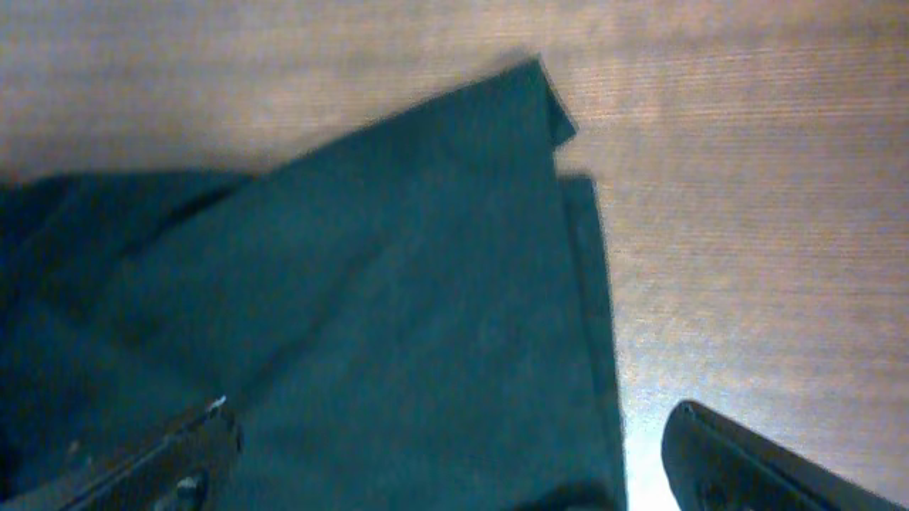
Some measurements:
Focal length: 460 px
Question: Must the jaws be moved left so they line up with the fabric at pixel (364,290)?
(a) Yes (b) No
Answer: a

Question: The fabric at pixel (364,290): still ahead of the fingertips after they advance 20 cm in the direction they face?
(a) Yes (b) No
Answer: b

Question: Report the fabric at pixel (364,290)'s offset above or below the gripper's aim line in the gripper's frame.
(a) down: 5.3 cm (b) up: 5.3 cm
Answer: a

